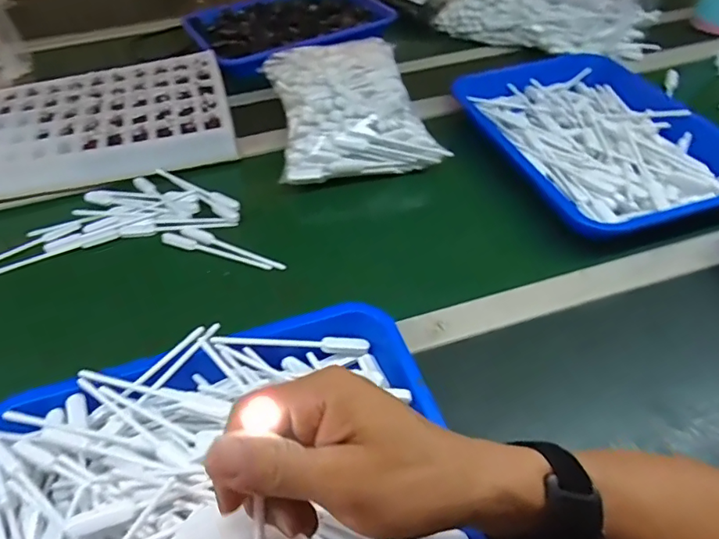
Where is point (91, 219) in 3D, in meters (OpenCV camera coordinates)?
(-0.341, -0.064, 0.629)

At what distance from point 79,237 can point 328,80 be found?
377 millimetres

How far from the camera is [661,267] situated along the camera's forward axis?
564 mm

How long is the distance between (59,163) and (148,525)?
52.2 cm

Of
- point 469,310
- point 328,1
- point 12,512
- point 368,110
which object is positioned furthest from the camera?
point 328,1

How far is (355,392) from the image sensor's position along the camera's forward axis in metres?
0.241

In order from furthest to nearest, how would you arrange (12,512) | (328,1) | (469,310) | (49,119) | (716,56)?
(328,1), (716,56), (49,119), (469,310), (12,512)

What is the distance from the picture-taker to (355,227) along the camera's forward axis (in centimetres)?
71.9

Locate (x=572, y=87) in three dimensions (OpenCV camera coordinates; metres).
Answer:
(0.328, -0.283, 0.810)

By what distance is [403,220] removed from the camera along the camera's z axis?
0.721 m

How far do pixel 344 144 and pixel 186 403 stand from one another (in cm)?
37.8

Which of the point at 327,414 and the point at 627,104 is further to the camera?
the point at 627,104

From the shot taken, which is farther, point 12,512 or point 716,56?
point 716,56

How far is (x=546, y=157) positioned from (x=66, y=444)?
608mm

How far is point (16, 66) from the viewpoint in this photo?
0.769 meters

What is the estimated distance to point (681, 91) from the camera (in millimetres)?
826

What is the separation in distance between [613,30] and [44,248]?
3.016 ft

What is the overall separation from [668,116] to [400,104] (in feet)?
1.157

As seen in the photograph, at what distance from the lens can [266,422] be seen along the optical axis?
0.241 m

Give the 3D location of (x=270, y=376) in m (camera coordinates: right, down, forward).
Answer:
(-0.077, 0.093, 0.437)

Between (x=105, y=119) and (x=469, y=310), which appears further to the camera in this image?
(x=105, y=119)

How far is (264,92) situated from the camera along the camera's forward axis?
0.817 meters

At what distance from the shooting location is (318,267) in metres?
0.714
